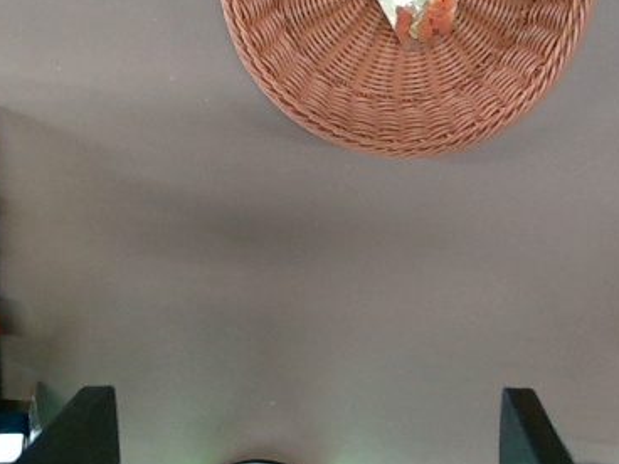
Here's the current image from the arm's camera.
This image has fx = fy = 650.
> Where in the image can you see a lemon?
I'd need a view that shows the lemon, and this one doesn't.
